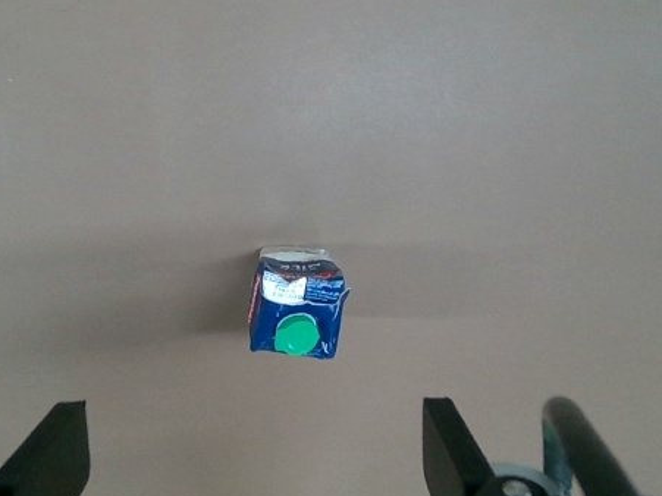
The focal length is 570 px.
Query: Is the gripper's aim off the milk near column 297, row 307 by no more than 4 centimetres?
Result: no
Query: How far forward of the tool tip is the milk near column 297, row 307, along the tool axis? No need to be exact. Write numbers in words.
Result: twenty-seven centimetres
